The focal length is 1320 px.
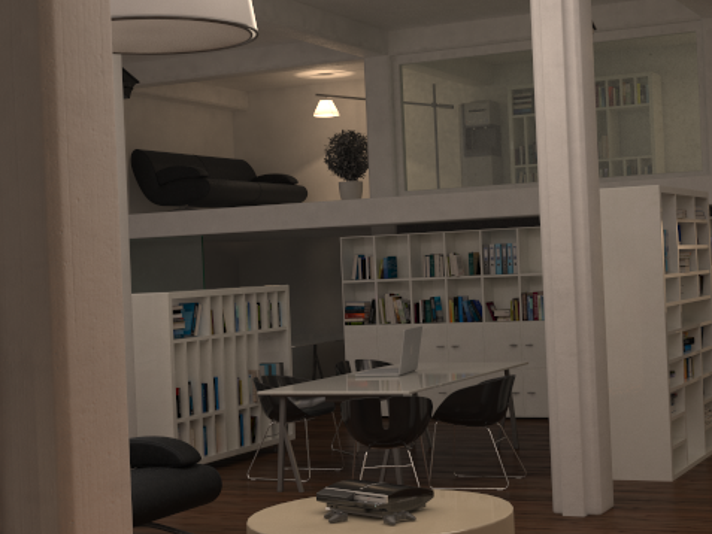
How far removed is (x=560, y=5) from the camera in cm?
1051

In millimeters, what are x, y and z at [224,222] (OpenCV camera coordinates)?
(-1819, -615, 18589)

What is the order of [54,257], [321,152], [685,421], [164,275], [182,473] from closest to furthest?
[54,257] → [182,473] → [685,421] → [164,275] → [321,152]

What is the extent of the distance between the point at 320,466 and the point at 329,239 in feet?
31.8

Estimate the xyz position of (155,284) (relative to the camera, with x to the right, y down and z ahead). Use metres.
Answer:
(-2.92, 0.25, 19.64)

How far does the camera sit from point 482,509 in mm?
8018

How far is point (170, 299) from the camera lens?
13455mm

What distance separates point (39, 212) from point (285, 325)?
1061 centimetres

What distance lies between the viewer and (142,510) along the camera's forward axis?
31.3 feet

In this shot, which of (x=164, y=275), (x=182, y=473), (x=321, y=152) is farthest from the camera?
(x=321, y=152)

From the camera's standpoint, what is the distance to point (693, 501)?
1086cm

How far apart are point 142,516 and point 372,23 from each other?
972cm

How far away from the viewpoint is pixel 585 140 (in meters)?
10.6

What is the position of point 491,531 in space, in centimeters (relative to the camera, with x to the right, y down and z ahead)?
(78, 152, 760)

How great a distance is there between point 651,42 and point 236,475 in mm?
7751

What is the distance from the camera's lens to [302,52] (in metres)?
19.0

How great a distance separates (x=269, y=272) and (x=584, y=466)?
45.6 feet

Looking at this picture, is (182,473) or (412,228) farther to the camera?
(412,228)

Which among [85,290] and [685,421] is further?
[685,421]

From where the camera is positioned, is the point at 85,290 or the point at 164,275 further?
the point at 164,275

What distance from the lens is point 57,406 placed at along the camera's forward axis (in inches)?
193

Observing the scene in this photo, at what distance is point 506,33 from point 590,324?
7862 mm

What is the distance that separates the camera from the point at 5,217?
196 inches
